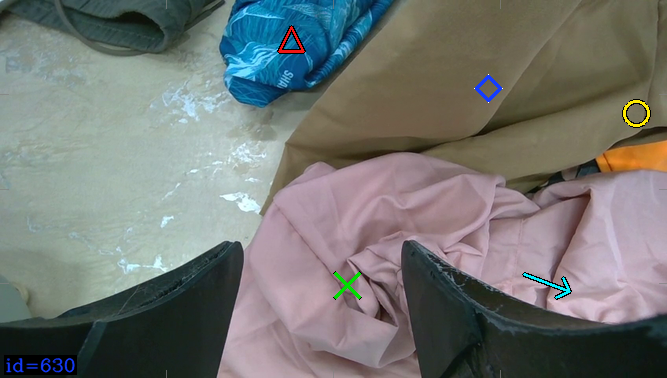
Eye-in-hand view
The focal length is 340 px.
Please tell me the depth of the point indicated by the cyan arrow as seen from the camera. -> 269 mm
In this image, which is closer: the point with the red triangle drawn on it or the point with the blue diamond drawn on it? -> the point with the blue diamond drawn on it
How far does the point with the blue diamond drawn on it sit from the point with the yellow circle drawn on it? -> 145 mm
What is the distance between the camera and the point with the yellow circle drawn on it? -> 256 mm
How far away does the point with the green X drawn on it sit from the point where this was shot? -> 247 mm
